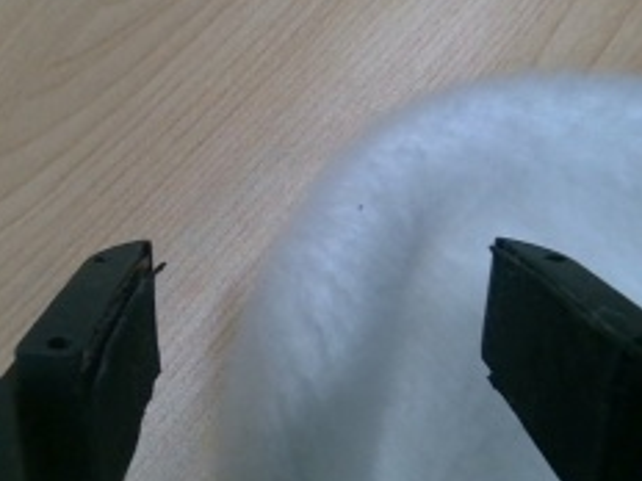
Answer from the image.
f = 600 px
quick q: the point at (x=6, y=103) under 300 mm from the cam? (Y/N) Y.
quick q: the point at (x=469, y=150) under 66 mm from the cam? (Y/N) N.
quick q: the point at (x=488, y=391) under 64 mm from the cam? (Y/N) N.
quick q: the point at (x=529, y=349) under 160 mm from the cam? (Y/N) Y.
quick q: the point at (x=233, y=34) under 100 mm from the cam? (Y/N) N.
